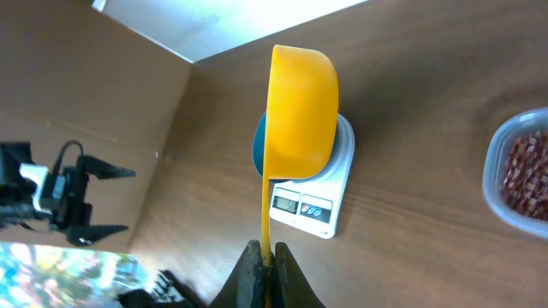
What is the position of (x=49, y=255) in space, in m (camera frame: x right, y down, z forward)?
(-1.166, 0.535, 1.443)

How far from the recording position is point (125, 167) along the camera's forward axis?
3.419 ft

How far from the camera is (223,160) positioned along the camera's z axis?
2.554 feet

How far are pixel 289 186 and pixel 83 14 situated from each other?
3.057ft

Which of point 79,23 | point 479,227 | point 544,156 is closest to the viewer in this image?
point 544,156

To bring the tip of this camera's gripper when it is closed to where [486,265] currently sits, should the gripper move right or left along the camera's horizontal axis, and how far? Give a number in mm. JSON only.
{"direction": "right", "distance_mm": 244}

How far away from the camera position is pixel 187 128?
3.343 ft

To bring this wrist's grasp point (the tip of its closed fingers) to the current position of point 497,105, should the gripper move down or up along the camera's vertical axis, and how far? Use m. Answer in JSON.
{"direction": "up", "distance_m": 0.096}

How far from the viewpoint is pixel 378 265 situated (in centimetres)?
39.7

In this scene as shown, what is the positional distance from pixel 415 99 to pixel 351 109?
0.113 meters

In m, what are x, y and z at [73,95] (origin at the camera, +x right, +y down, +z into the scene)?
(-0.658, -0.193, 0.913)

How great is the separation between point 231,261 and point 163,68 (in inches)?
33.21

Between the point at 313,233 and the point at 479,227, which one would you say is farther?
the point at 313,233

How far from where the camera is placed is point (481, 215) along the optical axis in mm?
330

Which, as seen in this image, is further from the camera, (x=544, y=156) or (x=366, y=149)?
(x=366, y=149)

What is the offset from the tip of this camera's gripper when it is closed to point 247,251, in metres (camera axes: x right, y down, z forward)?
(-0.007, -0.006, -0.011)

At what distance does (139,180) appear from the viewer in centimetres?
108.3

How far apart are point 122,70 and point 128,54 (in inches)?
2.63

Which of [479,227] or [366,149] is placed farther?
[366,149]

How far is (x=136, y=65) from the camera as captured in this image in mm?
1047

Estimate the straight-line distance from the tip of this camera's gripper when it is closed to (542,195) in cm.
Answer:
30.9

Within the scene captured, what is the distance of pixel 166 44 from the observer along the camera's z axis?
109.2cm

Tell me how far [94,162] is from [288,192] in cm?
34.2

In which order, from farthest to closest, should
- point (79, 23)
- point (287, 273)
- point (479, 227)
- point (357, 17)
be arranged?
point (79, 23)
point (357, 17)
point (479, 227)
point (287, 273)

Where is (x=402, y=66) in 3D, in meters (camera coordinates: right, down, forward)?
(0.222, -0.149, 0.471)

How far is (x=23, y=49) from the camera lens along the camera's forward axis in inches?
32.28

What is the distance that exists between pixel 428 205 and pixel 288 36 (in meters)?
0.555
